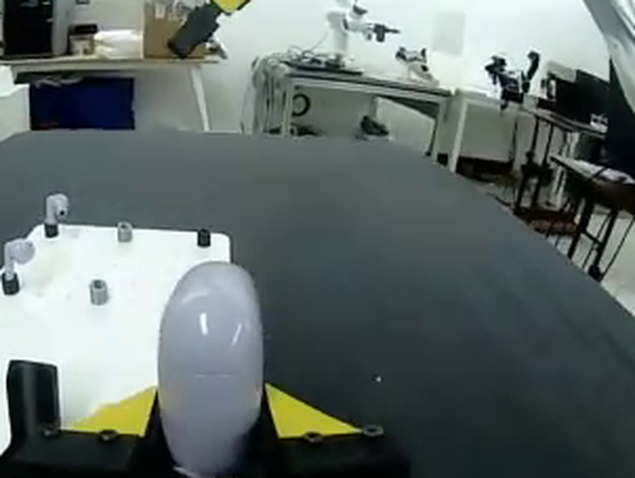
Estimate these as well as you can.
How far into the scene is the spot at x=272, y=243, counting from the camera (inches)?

14.3

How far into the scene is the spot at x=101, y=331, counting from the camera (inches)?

8.6

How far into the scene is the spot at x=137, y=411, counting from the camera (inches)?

3.7

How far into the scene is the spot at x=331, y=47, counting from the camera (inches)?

112.3

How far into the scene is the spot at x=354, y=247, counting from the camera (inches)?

14.9

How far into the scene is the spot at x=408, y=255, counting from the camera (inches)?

15.0

